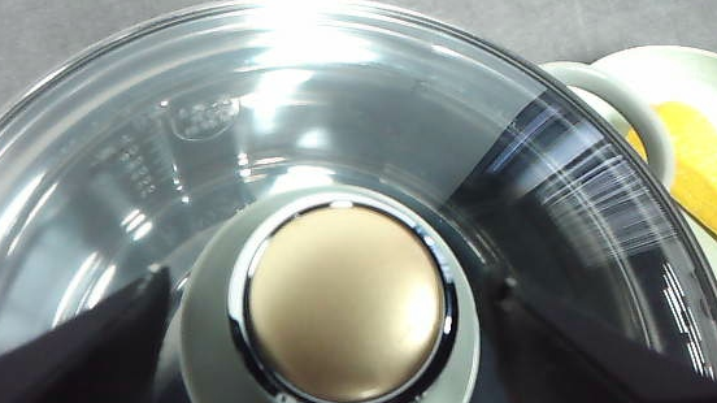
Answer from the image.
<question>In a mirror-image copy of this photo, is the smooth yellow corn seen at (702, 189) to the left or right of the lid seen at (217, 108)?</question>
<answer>Left.</answer>
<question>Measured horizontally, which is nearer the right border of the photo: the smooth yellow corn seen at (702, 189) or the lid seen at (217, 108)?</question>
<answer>The smooth yellow corn.</answer>
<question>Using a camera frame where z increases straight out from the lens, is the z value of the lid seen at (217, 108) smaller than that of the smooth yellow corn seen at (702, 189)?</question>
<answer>Yes.</answer>
